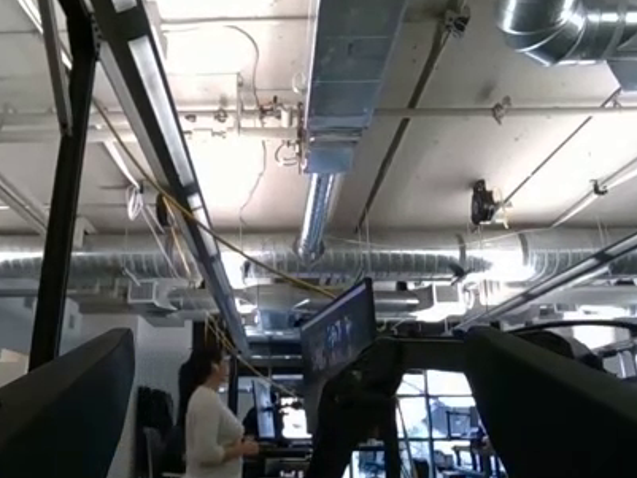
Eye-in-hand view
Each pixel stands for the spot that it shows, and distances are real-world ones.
Measured point to point, the point at (x=297, y=264) and the point at (x=442, y=319) are 5.5 feet apart.
The camera is separated from the point at (x=442, y=319) by 16.4 feet.
Along the camera's viewing axis, the point at (x=256, y=100) is 8.7 feet out.
